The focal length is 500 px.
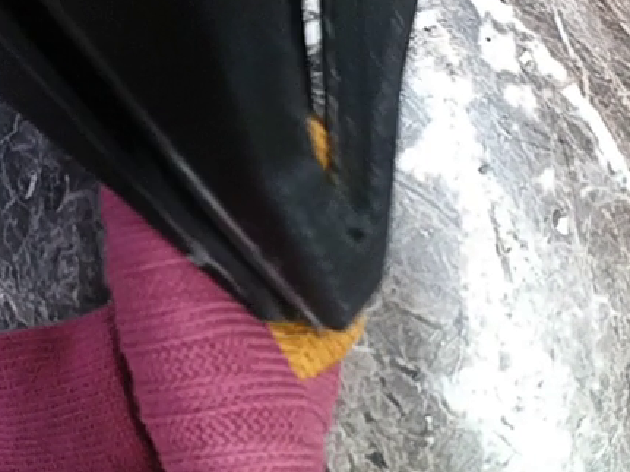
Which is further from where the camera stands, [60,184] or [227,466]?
[60,184]

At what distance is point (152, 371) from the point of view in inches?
2.83

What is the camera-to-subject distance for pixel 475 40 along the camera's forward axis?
11.3 cm

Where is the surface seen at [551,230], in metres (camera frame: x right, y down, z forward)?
(0.055, -0.001, 0.108)

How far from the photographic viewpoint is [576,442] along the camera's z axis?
0.338 feet

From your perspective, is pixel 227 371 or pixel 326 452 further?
pixel 326 452

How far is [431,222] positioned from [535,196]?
27 millimetres

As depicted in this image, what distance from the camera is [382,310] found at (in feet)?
0.345

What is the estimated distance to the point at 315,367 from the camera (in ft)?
0.270

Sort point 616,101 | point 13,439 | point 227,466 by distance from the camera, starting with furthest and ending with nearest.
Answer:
point 616,101, point 13,439, point 227,466

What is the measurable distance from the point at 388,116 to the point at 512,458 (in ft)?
0.270

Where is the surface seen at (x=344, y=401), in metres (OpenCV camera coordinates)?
(0.007, 0.035, 0.103)

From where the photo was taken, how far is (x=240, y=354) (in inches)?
2.87

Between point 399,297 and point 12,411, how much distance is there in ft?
0.288

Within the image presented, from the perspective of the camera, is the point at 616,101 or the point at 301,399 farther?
the point at 616,101

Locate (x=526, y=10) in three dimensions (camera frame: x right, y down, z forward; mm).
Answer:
(57, -57, 114)

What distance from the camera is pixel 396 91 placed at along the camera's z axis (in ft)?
0.238

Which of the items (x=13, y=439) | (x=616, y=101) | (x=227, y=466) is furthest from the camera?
(x=616, y=101)

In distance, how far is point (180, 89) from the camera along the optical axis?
4.2 centimetres

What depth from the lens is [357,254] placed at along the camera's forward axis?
0.075 m

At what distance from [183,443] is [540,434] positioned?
3.20 inches

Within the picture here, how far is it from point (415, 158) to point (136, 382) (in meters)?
0.073
